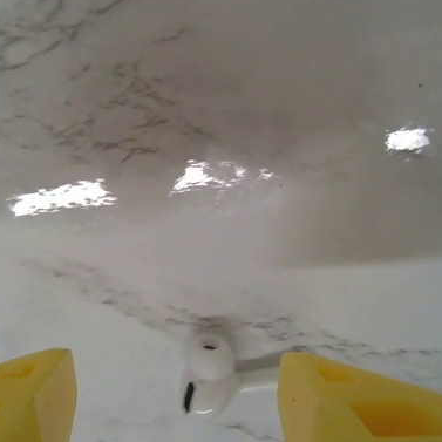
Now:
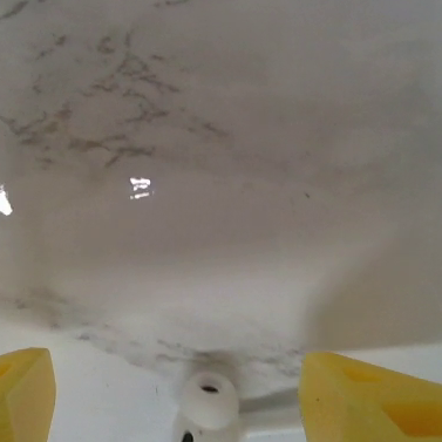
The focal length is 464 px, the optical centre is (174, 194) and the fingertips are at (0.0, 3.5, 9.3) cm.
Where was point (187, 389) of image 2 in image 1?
[192, 347]
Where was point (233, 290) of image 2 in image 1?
[227, 264]
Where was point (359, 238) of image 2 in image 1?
[325, 220]
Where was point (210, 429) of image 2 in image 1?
[209, 380]
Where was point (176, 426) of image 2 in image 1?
[181, 376]
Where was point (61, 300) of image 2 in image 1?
[89, 270]
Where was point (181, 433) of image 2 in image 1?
[185, 383]
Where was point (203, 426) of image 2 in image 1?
[204, 377]
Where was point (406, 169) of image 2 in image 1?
[358, 164]
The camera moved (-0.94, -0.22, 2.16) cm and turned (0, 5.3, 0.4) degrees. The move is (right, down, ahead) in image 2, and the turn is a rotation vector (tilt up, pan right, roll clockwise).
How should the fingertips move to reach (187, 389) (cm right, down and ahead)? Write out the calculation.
In image 1: (192, 347)
Lens distortion: small
Without the rotation = (192, 347) rotated by (0, -5.3, -0.4) degrees = (150, 347)
Disparity in y = 347 - 389 = -42 px
Pixels from centre = 347 - 194 = 153 px
Depth = (focal length · move down - pixels from centre · move ahead) / disparity = (464 · (-0.22) - 153 · 2.16) / (-42) = (-102.08 - 330.48) / (-42) = -432.56 / (-42) = 10.3 cm
Right of the camera = (x - centre x) · depth / focal length = (187 - 174) · 10.3 / 464 = 0.3 cm
Down from the camera = (y - centre y) · depth / focal length = (389 - 194) · 10.3 / 464 = 4.3 cm
From the fingertips = (right, down, depth) - fingertips = (0.3, 4.3, 10.3) - (0.0, 3.5, 9.3) = (0.3, 0.8, 1.0) cm
Between the fingers? maybe
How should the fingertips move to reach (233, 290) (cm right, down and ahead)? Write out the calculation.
In image 1: (227, 264)
Lens distortion: small
Without the rotation = (227, 264) rotated by (0, -5.3, -0.4) degrees = (184, 263)
Disparity in x = 184 - 233 = -49 px
Pixels from centre = 184 - 174 = 10 px
Depth = (focal length · move right - pixels from centre · move ahead) / disparity = (464 · (-0.94) - 10 · 2.16) / (-49) = (-436.16 - 21.6) / (-49) = -457.76 / (-49) = 9.3 cm
Right of the camera = (x - centre x) · depth / focal length = (233 - 174) · 9.3 / 464 = 1.2 cm
Down from the camera = (y - centre y) · depth / focal length = (290 - 194) · 9.3 / 464 = 1.9 cm
From the fingertips = (right, down, depth) - fingertips = (1.2, 1.9, 9.3) - (0.0, 3.5, 9.3) = (1.2, -1.6, 0.0) cm
Between the fingers? maybe
